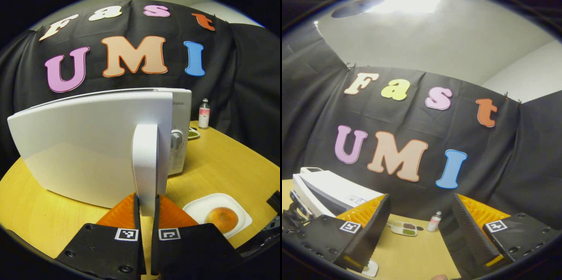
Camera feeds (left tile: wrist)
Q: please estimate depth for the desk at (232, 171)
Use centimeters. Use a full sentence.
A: The desk at (232, 171) appears at a camera distance of 31.5 centimeters.
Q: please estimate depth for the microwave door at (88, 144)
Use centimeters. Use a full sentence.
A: The microwave door at (88, 144) appears at a camera distance of 13.0 centimeters.
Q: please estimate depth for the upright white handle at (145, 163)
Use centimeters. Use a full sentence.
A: The upright white handle at (145, 163) appears at a camera distance of 9.7 centimeters.
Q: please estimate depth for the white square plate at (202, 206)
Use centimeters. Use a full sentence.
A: The white square plate at (202, 206) appears at a camera distance of 22.4 centimeters.
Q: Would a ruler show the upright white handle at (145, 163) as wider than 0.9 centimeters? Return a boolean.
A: true
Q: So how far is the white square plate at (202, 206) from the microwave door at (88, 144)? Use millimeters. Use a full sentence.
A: Going straight from the white square plate at (202, 206) to the microwave door at (88, 144) covers 264 millimeters.
